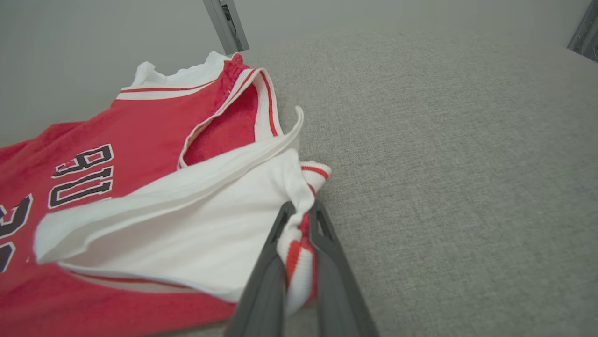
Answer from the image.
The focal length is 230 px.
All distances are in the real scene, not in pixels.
the spot at column 446, row 208 / the spot at column 535, row 32 distance: 27.3 cm.
depth of the spot at column 446, row 208: 12.5 cm.
distance from camera to the spot at column 437, row 140: 15.4 cm.
the spot at column 303, row 16-the spot at column 491, row 264 closer to camera: The spot at column 491, row 264.
3D distance between the spot at column 437, row 140 and the spot at column 551, row 298: 9.8 cm.
depth to the spot at column 542, row 41: 21.9 cm.
the spot at column 551, row 298 vs the spot at column 535, row 32 nearer camera: The spot at column 551, row 298.
